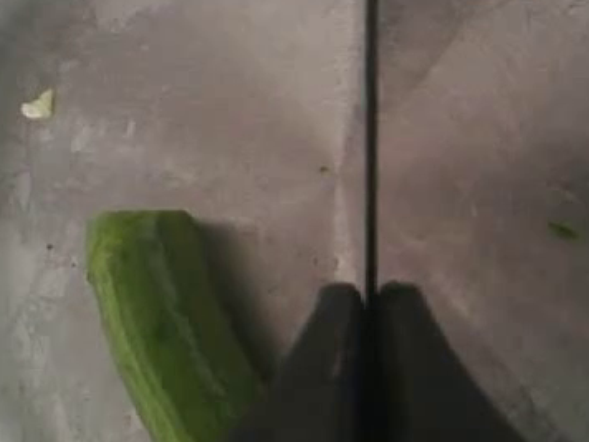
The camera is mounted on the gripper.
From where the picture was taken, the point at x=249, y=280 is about 22.5 centimetres away.
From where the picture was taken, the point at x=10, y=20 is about 26.3 centimetres away.
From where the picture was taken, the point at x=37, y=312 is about 24.6 centimetres away.
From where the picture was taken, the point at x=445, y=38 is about 22.1 centimetres away.
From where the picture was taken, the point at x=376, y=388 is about 10.1 centimetres away.
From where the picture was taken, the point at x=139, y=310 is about 20.6 centimetres away.
